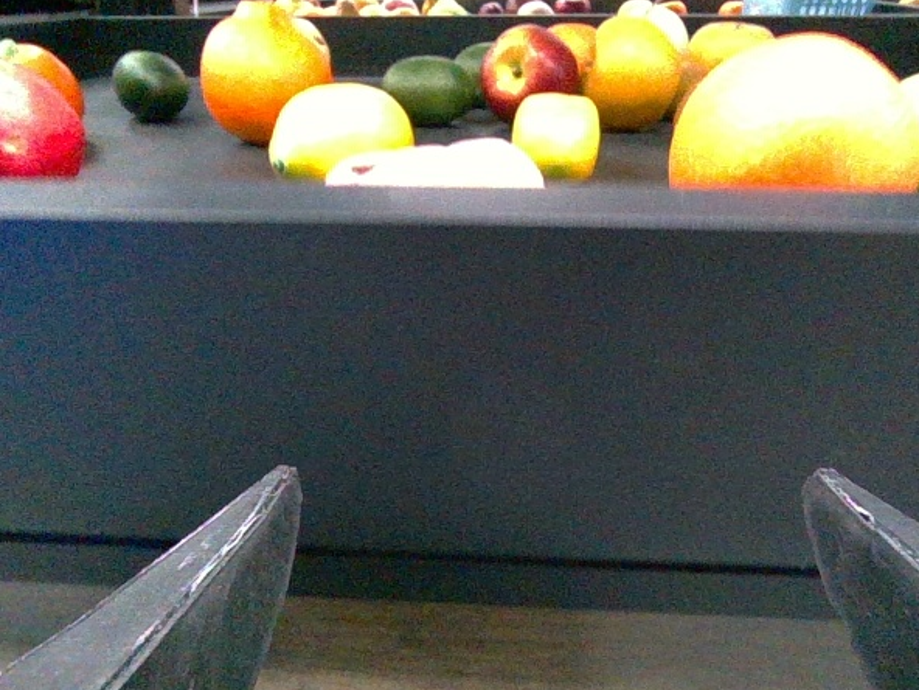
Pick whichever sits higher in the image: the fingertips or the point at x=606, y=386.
The point at x=606, y=386
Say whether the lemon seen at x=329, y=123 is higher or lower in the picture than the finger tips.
Higher
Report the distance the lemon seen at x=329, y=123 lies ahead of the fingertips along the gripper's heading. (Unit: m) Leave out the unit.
0.295
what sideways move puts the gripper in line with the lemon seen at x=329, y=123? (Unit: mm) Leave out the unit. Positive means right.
-105
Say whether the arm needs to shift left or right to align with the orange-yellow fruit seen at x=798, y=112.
right
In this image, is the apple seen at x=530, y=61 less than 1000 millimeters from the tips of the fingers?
Yes
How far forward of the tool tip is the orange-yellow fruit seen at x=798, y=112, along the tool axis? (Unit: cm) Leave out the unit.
14.8
